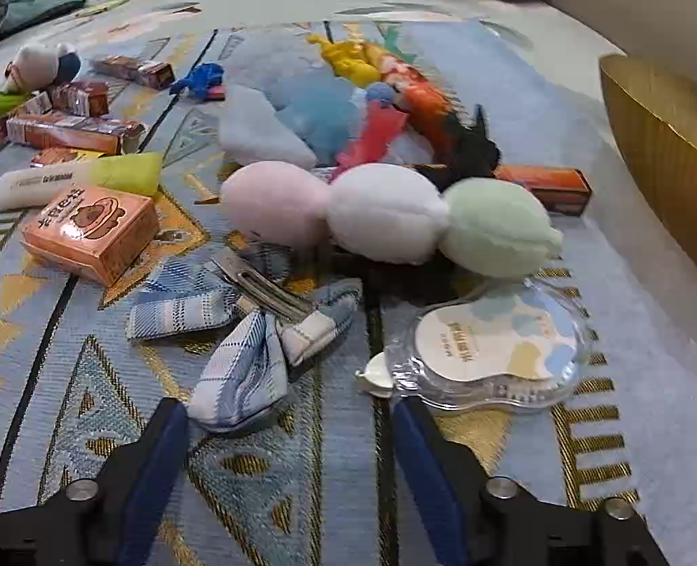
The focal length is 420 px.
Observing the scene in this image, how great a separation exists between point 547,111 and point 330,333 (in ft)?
0.88

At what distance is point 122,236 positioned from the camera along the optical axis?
0.503 ft

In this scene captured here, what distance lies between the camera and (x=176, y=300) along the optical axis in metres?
0.14

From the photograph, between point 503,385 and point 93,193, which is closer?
point 503,385

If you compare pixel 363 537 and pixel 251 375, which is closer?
pixel 363 537

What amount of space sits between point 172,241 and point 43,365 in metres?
0.08

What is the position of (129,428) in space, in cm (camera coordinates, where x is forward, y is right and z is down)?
(11.5, -6.8, 4.6)

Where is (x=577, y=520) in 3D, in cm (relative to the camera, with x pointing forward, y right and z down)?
(6.8, 5.0, 4.8)

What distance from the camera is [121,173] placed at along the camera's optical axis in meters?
0.18

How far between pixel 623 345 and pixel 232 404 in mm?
147

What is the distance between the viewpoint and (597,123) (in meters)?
0.28

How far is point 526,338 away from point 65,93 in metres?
0.37

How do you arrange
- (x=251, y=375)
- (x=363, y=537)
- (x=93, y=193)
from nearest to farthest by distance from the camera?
(x=363, y=537) → (x=251, y=375) → (x=93, y=193)

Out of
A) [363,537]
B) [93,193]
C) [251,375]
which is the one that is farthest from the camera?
[93,193]

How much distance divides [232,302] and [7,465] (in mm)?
102

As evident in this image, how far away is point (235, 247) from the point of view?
0.17m

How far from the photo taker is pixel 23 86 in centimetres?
27.6

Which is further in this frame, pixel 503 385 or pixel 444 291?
pixel 444 291

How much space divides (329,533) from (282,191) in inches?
4.01

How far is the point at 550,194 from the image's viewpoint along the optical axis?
0.18 m

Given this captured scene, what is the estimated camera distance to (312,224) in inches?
5.18

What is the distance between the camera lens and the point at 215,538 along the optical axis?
9.5 cm

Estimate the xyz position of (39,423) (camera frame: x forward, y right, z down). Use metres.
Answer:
(0.111, -0.105, 0.049)
